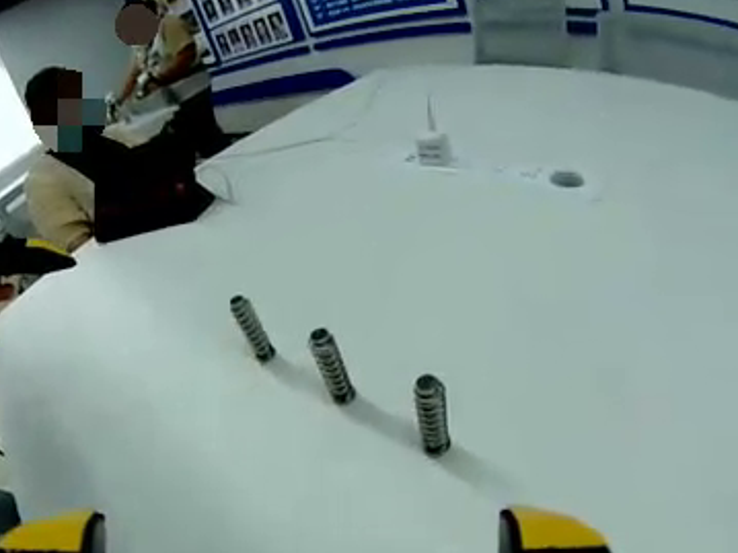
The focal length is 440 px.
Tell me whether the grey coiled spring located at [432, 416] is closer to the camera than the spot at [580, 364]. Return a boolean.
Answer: True
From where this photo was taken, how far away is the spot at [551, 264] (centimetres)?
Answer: The camera is 33.4 cm from the spot at [551, 264].
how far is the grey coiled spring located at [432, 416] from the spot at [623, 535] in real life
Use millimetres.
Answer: About 123 mm apart.
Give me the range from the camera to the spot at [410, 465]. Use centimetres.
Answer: Roughly 22.5 cm.
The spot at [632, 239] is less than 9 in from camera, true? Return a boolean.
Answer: False
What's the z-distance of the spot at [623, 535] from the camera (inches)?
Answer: Approximately 6.3 in.
